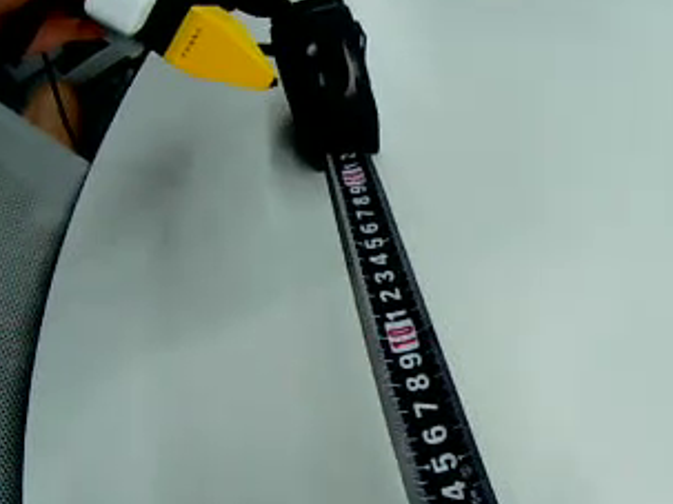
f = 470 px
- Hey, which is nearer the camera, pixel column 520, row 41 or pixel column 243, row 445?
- Pixel column 243, row 445.
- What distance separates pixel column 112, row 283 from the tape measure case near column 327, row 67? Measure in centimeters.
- 17.0 cm.
